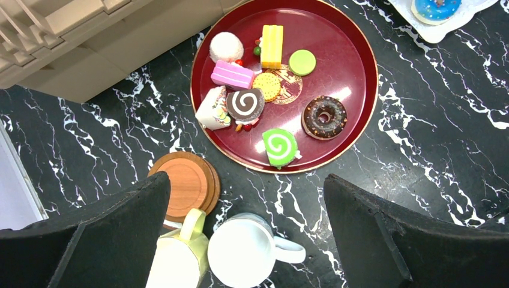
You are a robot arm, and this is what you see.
[request] If you tore the picture into two strips with a vertical tear separating the chocolate donut at [326, 107] from the pale yellow mug at [179, 268], which strip would the pale yellow mug at [179, 268] be on, the right or left strip?
[reply] left
[request] If your eyes travel down the frame, which of the chocolate donut at [326, 107] or the pale yellow mug at [179, 268] is the final one they meet?
[reply] the pale yellow mug
[request] After the chocolate donut at [326, 107] and the white mug at [246, 249] trade places, the chocolate donut at [326, 107] ends up on which side of where it started in the image, left or right?
[reply] left
